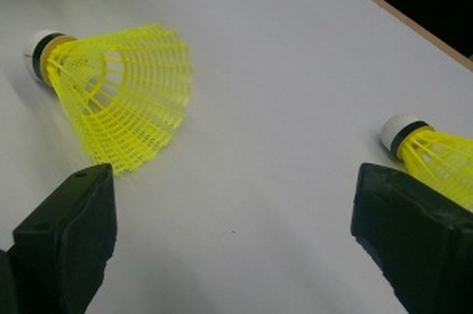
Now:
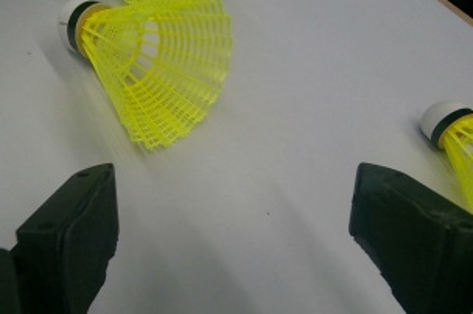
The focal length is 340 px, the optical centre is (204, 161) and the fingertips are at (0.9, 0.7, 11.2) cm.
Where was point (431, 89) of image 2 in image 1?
[391, 102]
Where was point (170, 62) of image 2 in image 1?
[135, 89]
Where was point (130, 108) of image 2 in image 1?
[95, 135]
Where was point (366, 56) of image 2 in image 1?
[327, 74]
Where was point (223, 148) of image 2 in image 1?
[189, 169]
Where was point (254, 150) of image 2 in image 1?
[220, 169]
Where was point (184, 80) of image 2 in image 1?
[149, 105]
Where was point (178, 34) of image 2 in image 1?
[140, 63]
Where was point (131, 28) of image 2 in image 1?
[95, 58]
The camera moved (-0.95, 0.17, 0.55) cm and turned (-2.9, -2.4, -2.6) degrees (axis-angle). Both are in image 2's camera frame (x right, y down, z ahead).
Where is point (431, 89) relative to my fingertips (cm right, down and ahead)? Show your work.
Match in image 1: (391, 102)
Lens distortion: small, but there's too little parallax to triangulate reliably
Depth by eye ≈ 25.2 cm
Right of the camera ≈ 17.0 cm
Down from the camera ≈ -5.4 cm
Offset = (right, down, depth) − fingertips = (17.0, -5.4, 25.2) − (0.9, 0.7, 11.2) = (16.1, -6.1, 14.0) cm
Would the fingertips close on that exact spot? no
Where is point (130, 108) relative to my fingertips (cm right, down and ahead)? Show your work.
Match in image 1: (95, 135)
Lens distortion: small
Corrected for the turn = (95, 135) rotated by (2.9, 2.4, 2.6) degrees = (112, 113)
Shift in x = 112 − 130 = -18 px
Pixels from centre = 112 − 204 = -92 px
Depth = (focal length × move right − pixels from centre × move ahead) ÷ shift = (340 × (-0.95) − (-92) × 0.55) ÷ (-18) = (-323 − (-50.6)) ÷ (-18) = -272.4 ÷ (-18) = 15.1 cm
Right of the camera = (x − centre x) × depth ÷ focal length = (130 − 204) × 15.1 ÷ 340 = -3.3 cm
Down from the camera = (y − centre y) × depth ÷ focal length = (108 − 161) × 15.1 ÷ 340 = -2.4 cm
Offset = (right, down, depth) − fingertips = (-3.3, -2.4, 15.1) − (0.9, 0.7, 11.2) = (-4.2, -3.1, 3.9) cm
Would the fingertips close on that exact spot? no
